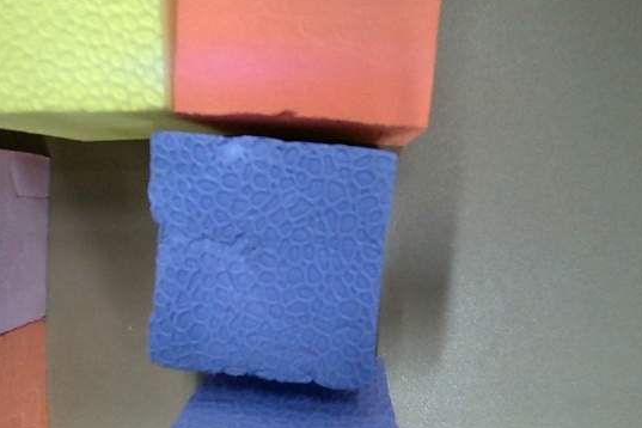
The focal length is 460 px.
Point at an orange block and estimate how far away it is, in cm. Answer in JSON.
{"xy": [326, 53], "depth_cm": 10.6}
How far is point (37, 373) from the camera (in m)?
0.181
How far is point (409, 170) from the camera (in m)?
0.165
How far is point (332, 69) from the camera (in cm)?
10.7
